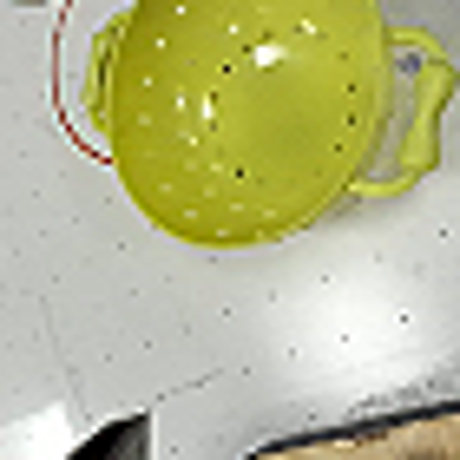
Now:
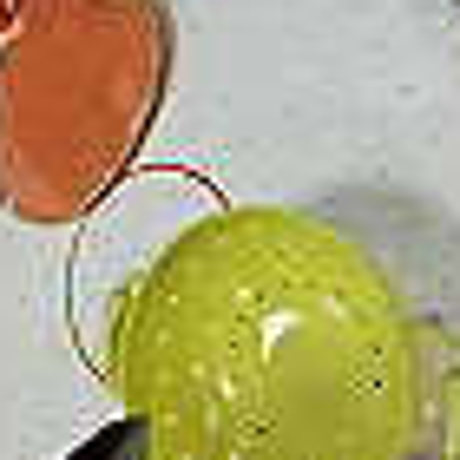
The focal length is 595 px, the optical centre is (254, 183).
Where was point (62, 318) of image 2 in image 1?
[49, 95]
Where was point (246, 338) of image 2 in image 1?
[228, 89]
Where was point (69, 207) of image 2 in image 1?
out of view
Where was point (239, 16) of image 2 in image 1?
out of view
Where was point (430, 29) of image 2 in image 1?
out of view
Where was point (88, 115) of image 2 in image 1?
out of view
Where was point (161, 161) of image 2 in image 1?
out of view
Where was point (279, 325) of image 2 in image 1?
[261, 75]
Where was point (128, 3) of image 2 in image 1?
out of view
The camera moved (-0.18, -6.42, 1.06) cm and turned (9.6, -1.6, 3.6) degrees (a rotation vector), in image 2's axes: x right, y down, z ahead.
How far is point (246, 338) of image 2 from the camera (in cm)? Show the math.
In image 1: (228, 89)
Lens distortion: small
Corrected for the turn = (228, 89) rotated by (-9.6, 1.6, -3.6) degrees = (242, 191)
Disparity in y = 191 − 338 = -147 px
Pixels from centre = 191 − 183 = 8 px
Depth = (focal length × move down − pixels from centre × move ahead) ÷ disparity = (595 × (-6.42) − 8 × 1.06) ÷ (-147) = (-3819.9 − 8.48) ÷ (-147) = -3828.38 ÷ (-147) = 26.0 cm
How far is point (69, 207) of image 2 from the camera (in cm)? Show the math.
In image 1: out of view, so can't triangulate
Depth by eye ≈ 33.9 cm
